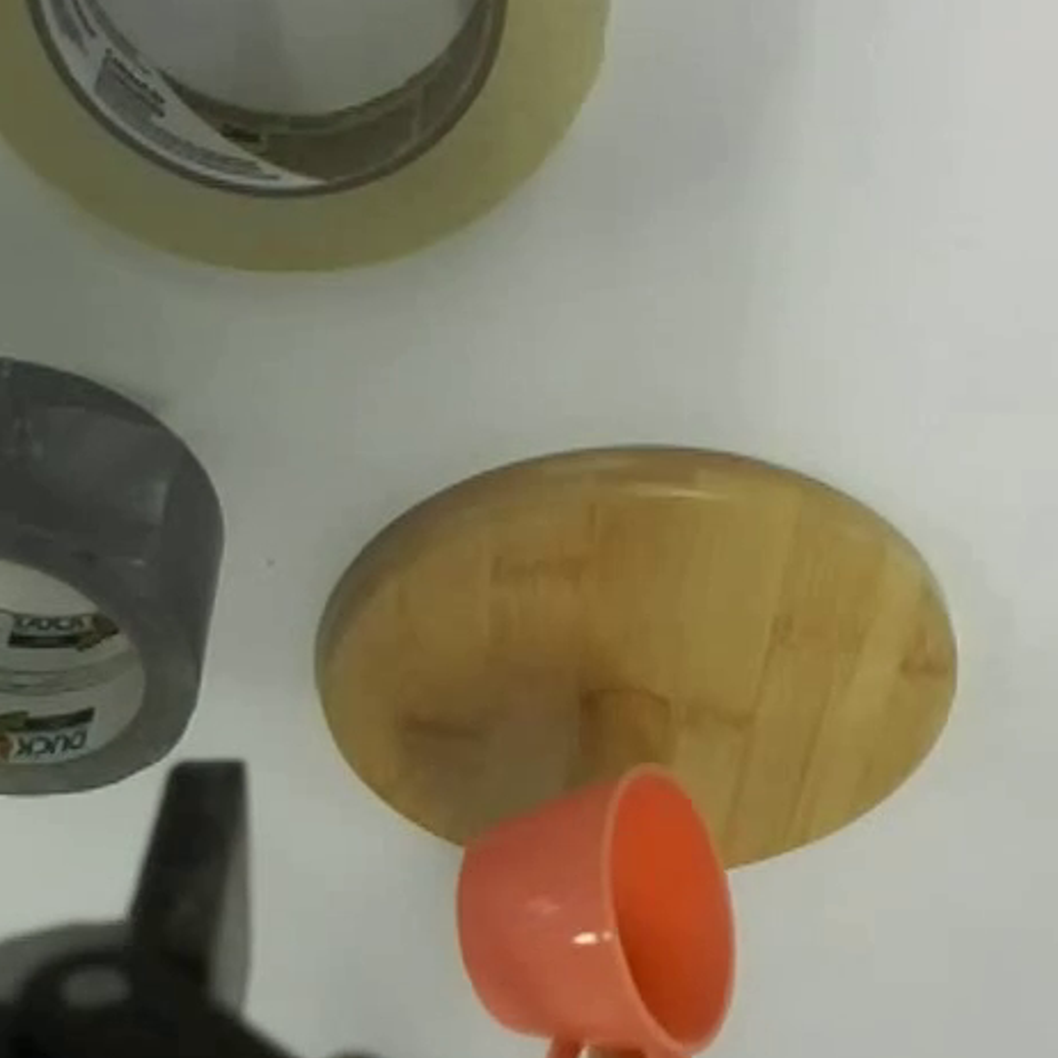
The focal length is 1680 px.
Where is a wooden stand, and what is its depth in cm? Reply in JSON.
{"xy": [630, 605], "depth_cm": 39.6}
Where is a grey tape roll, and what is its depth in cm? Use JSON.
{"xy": [51, 674], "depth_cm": 42.5}
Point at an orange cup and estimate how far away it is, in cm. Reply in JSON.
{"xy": [591, 891], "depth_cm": 32.6}
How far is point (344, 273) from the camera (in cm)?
35.5
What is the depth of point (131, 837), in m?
0.52
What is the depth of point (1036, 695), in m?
0.44
